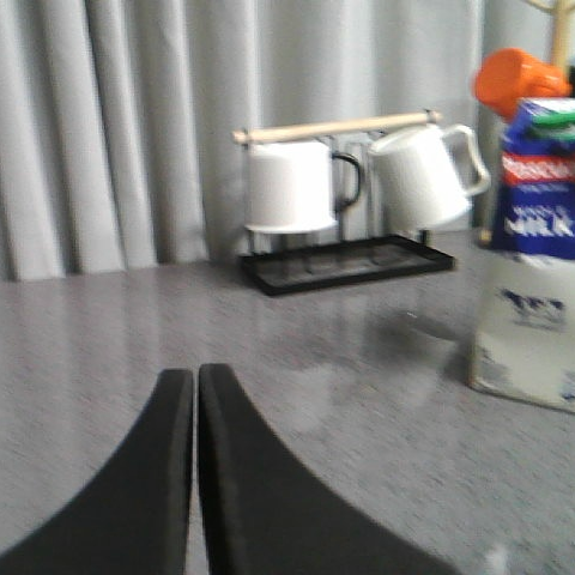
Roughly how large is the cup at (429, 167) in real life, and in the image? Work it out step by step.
Actual span: about 11.0 cm
Edge pixels: (417, 126), (446, 222)
Apparent span = sqrt((446 - 417)^2 + (222 - 126)^2) = 100 px
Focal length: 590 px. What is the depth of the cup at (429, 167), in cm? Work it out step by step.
Depth = focal length * actual span / apparent span = 590 * 11.0 / 100 = 64.9 cm
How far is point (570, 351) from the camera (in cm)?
38.6
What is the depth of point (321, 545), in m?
0.06
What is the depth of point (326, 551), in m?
0.06
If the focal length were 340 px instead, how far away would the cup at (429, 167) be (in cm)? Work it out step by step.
Depth = focal length * actual span / apparent span = 340 * 11.0 / 100 = 37.4 cm
